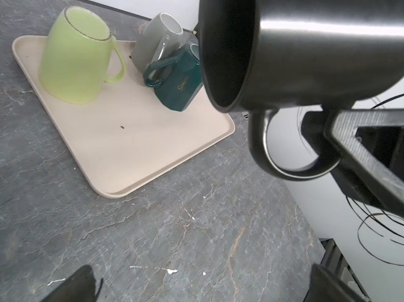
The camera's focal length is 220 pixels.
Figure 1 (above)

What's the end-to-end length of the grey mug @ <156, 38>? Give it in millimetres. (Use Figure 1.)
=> approximately 118 millimeters
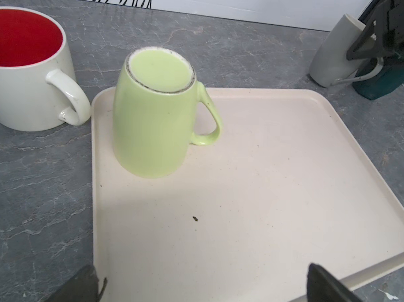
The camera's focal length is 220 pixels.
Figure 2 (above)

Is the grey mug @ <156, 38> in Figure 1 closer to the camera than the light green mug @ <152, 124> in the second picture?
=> nope
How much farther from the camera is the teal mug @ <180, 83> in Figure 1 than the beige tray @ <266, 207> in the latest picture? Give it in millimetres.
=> 162 millimeters
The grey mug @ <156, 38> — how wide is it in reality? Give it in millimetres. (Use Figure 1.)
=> approximately 66 millimeters
